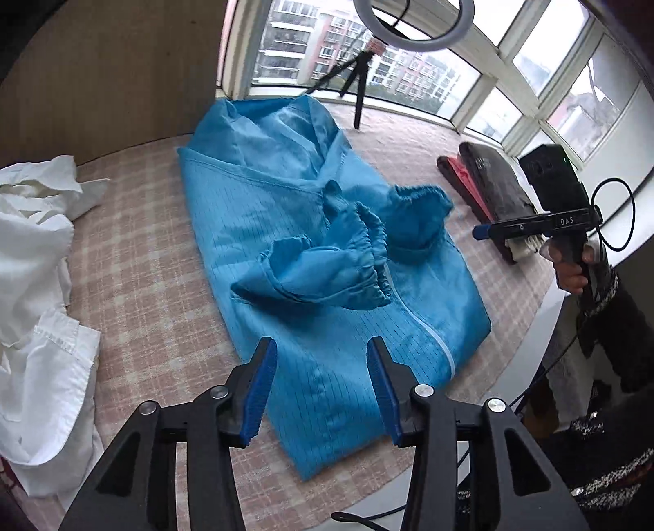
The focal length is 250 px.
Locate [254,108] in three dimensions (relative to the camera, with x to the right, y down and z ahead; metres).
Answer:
(-0.126, -0.307, 0.373)

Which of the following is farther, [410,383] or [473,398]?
[473,398]

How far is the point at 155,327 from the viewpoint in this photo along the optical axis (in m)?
0.187

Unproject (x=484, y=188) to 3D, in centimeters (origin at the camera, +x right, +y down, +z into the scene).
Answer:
(33.5, -18.3, 42.3)

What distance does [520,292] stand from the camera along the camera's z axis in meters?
0.397

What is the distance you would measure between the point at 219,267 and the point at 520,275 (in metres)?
0.565

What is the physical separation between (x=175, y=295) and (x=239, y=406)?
181mm

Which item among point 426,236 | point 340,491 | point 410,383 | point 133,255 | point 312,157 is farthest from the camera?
point 312,157

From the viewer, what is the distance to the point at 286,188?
262 millimetres

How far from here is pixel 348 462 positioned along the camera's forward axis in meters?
0.177

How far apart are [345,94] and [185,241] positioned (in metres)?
0.603

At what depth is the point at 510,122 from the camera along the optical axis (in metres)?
1.028

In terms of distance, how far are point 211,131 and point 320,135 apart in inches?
6.96

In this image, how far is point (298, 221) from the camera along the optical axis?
0.850 feet

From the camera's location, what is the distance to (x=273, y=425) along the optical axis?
17.9 cm

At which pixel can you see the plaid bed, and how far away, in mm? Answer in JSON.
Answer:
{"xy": [143, 266], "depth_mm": 208}

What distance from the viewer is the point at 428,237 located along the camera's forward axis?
27.3cm

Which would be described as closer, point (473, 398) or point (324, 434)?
point (324, 434)
